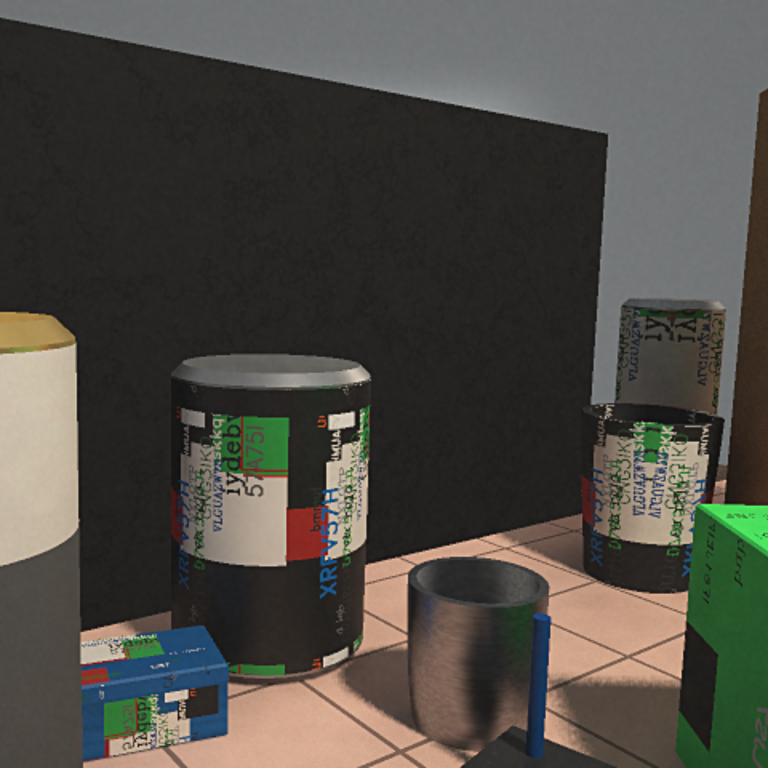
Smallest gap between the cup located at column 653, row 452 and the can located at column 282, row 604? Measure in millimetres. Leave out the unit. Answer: 128
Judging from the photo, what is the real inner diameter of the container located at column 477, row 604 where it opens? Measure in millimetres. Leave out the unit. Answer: 39
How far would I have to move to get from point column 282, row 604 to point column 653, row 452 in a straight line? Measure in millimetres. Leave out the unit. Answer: 189
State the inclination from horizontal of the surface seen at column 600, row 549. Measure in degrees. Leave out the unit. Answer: 85
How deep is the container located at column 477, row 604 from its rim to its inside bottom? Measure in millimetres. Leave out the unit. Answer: 38
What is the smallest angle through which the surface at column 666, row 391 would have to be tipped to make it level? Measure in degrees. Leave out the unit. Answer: 90
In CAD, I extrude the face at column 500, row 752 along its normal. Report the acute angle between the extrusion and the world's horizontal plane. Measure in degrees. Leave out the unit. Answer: 90
